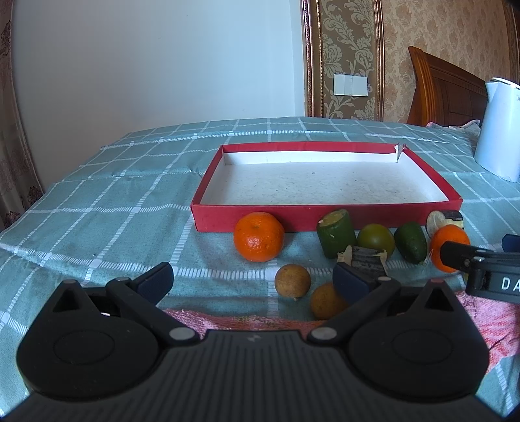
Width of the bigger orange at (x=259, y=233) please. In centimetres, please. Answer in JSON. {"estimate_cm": 4.1}
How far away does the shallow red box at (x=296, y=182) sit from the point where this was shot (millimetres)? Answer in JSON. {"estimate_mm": 328}
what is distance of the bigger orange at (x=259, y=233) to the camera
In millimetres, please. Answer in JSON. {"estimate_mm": 195}
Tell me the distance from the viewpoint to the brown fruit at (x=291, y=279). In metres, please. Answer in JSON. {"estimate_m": 0.168}
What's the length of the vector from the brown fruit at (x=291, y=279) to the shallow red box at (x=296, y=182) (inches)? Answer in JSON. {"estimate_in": 7.2}
